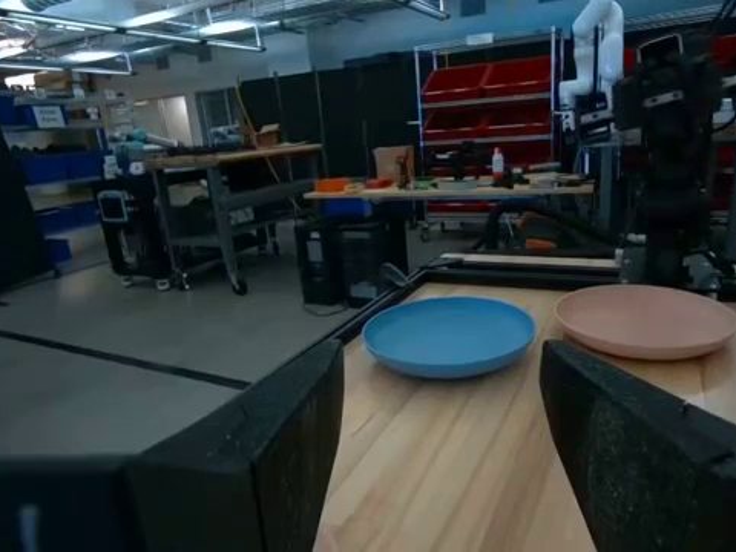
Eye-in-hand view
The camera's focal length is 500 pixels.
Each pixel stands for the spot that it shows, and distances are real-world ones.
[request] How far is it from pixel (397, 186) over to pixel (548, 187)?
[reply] 101.7 cm
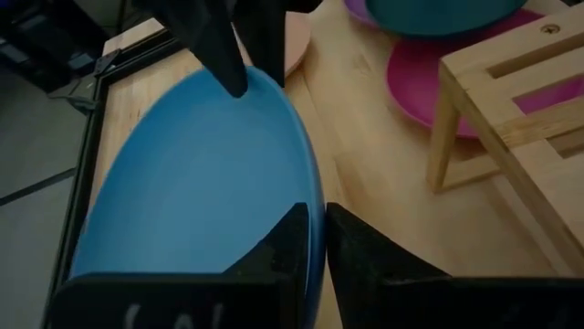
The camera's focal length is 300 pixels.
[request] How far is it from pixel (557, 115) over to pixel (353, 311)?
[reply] 14.4 cm
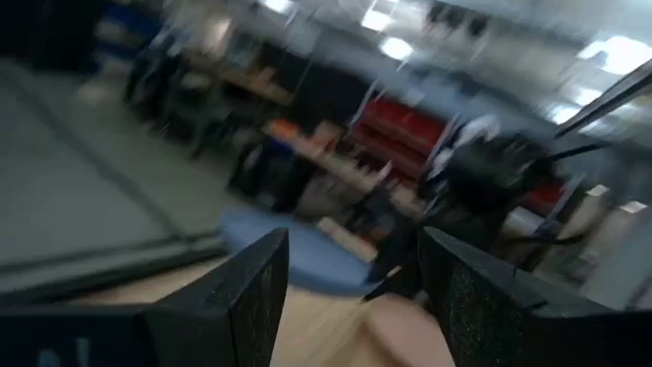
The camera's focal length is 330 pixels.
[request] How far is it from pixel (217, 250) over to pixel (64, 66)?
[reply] 507.3 cm
